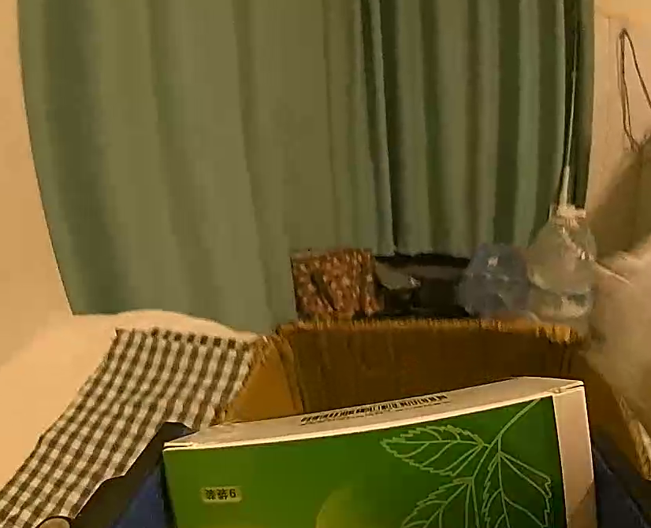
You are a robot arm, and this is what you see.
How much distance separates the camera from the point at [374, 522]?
It's about 8.3cm away.
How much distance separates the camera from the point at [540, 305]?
It's about 145.7cm away.
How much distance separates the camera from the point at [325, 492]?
It's about 8.5cm away.
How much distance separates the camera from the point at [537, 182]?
It's about 185.6cm away.
